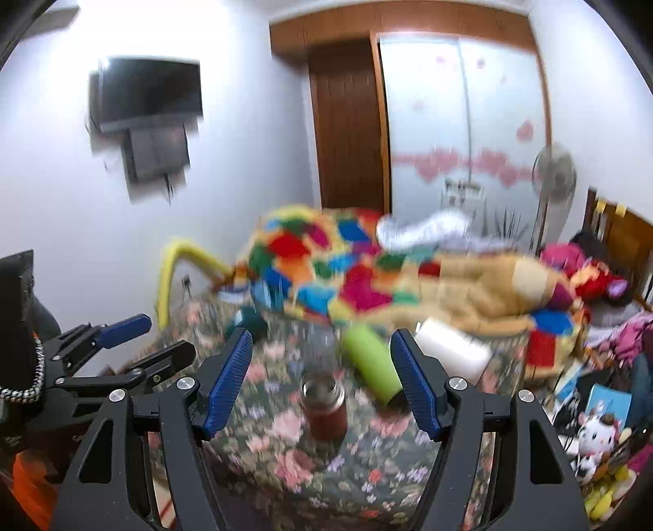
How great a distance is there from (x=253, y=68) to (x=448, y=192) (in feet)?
6.49

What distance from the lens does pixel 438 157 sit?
181.6cm

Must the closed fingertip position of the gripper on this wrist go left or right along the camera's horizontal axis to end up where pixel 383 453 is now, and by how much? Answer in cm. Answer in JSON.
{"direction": "right", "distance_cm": 9.2}

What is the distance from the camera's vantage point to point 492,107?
1.38m

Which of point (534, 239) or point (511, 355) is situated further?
point (534, 239)

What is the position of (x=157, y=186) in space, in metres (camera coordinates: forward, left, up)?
(1.186, 0.926, 0.483)

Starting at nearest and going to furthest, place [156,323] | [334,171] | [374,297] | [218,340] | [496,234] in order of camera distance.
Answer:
1. [218,340]
2. [374,297]
3. [156,323]
4. [496,234]
5. [334,171]

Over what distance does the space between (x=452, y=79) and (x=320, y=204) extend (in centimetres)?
217.0

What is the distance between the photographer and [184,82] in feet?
3.50

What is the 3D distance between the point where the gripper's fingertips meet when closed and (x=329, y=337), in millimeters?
290

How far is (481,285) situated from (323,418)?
64.3 centimetres

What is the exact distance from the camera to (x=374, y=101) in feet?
7.46

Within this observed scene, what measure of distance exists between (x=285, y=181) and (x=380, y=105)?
122.3 cm

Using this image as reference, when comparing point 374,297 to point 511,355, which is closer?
point 511,355

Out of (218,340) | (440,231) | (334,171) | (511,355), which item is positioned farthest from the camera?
(334,171)

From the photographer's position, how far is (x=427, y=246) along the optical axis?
0.91 metres

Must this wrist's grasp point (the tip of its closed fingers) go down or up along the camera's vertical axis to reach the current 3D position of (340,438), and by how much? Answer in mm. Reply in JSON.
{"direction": "down", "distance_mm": 216}

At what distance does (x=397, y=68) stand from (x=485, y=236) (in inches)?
65.77

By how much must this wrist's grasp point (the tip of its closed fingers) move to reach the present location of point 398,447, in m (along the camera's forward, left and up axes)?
(0.160, -0.115, -0.222)

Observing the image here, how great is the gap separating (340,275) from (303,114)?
2.50m

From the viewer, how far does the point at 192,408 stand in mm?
68

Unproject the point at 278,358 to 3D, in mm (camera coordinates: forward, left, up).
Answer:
(482, 79, -177)

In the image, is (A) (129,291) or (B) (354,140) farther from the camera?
(B) (354,140)

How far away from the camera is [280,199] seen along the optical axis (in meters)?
2.43

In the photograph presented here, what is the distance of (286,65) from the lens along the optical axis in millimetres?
2094

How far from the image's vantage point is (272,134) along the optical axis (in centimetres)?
215.1

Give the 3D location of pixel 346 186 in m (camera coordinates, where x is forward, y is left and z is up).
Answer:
(2.890, -0.338, 1.004)
